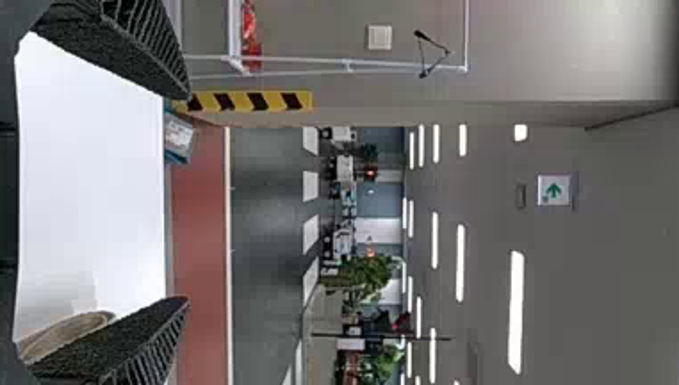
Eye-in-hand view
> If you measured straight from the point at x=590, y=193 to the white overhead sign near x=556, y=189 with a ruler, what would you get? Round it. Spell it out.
twenty-three centimetres
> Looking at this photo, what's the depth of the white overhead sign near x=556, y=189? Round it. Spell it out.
two hundred ninety centimetres
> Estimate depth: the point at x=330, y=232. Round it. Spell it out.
one thousand seventy-two centimetres
